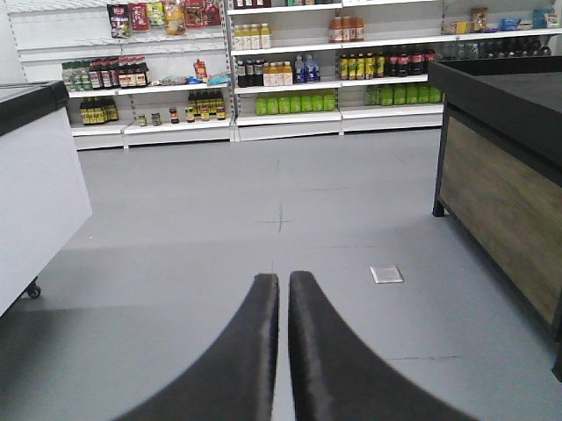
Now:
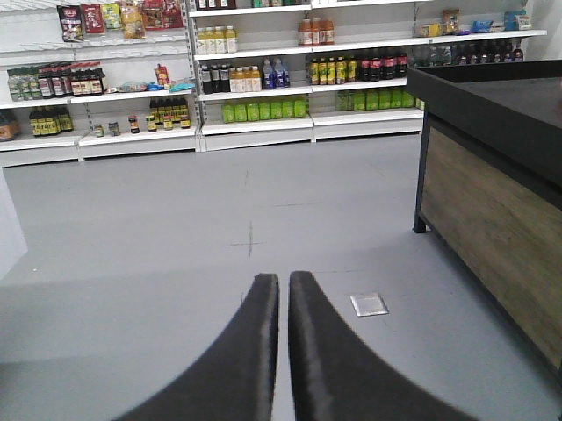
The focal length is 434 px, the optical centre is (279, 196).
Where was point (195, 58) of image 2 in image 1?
[231, 53]
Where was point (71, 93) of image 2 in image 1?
[118, 85]
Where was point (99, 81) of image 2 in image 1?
[143, 74]
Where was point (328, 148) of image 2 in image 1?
[356, 140]
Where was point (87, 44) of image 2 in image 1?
[133, 40]
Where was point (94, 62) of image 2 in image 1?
[139, 57]
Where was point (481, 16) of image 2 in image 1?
[509, 14]
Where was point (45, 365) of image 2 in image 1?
[105, 311]
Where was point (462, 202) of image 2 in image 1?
[475, 183]
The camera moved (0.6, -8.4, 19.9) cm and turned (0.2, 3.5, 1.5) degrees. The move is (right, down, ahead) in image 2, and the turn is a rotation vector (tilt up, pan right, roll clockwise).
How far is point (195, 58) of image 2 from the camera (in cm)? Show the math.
In image 1: (231, 53)
Lens distortion: small
Corrected for the turn = (231, 53) rotated by (-0.2, -3.5, -1.5) degrees = (200, 55)
Disparity in x = 200 - 195 = 5 px, too small to triangulate
Depth ≈ 327.6 cm
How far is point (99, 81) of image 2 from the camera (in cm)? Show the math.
In image 1: (143, 74)
Lens distortion: small
Corrected for the turn = (143, 74) rotated by (-0.2, -3.5, -1.5) degrees = (110, 77)
Disparity in x = 110 - 99 = 11 px
Pixels from centre = 110 - 279 = -169 px
Depth = (focal length × move right - pixels from centre × move ahead) / disparity = (434 × 0.6 - (-169) × 19.9) / 11 = (260.4 - (-3363.1)) / 11 = 3623.5 / 11 = 329.4 cm
